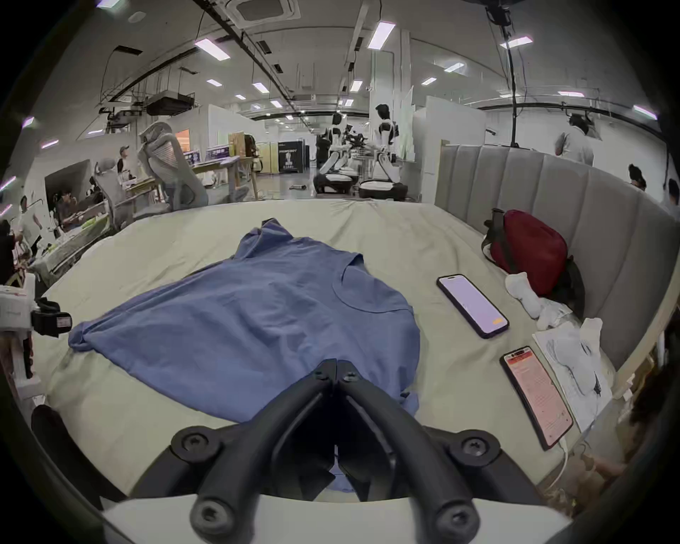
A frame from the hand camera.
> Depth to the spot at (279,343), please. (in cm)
approx. 22.6 centimetres
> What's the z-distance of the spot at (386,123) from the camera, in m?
approx. 2.166 metres
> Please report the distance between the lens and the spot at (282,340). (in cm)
approx. 22.8 centimetres
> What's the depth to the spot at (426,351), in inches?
approx. 9.7 inches
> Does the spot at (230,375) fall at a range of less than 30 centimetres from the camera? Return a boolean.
true
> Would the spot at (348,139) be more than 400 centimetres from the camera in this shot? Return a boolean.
false
